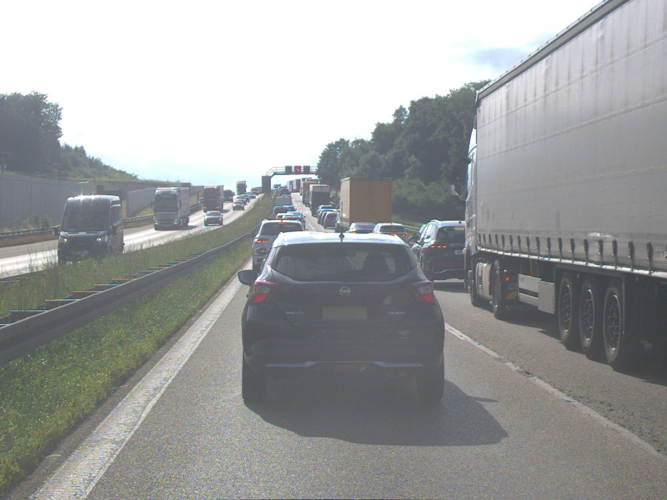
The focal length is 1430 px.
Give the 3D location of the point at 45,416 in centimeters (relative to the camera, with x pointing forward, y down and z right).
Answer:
(996, 116, -201)

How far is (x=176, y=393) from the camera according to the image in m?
13.1

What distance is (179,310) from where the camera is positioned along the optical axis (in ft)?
68.8

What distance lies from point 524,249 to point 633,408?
9607mm

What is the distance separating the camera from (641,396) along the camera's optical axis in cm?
1305

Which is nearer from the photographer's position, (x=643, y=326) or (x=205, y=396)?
(x=205, y=396)

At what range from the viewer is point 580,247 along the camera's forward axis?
56.2 feet

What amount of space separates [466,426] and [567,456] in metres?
1.58

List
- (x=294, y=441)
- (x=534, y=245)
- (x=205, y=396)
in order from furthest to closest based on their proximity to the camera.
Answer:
(x=534, y=245)
(x=205, y=396)
(x=294, y=441)

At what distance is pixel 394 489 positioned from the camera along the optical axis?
839 centimetres

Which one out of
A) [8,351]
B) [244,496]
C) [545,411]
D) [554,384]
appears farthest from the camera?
[554,384]

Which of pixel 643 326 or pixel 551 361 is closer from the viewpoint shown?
pixel 643 326

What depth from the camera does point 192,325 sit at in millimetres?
21393

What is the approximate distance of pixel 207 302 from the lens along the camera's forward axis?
82.4 feet

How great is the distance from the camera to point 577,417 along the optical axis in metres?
11.6

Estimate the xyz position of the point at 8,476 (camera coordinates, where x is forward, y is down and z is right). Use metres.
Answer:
(8.22, 1.30, -1.87)

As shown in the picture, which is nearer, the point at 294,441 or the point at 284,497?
the point at 284,497

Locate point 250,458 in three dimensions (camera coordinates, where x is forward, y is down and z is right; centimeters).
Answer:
(939, 136, -55)

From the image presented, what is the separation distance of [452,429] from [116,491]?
10.8 feet

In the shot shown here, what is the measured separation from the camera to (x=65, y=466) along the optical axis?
9.13m

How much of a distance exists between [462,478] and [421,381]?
11.1ft

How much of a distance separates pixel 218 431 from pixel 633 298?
5.84 m

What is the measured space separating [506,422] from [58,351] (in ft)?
14.9
